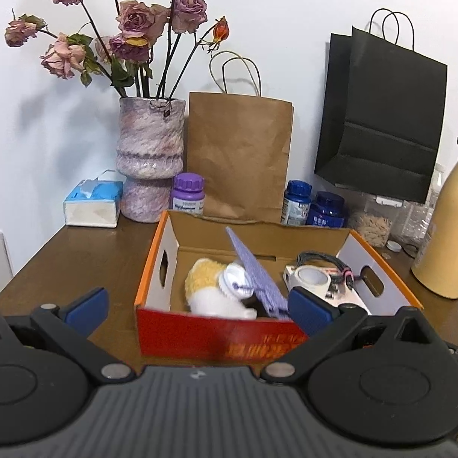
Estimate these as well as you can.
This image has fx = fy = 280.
Suppose a fan blew on the vase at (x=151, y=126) from the side that faces away from the centre of the picture. Which way would it get pushed, right or left? Return JSON.
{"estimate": "right"}
After mirroring the image top-to-bottom, is the vase on the right or left side? Return JSON.
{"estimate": "left"}
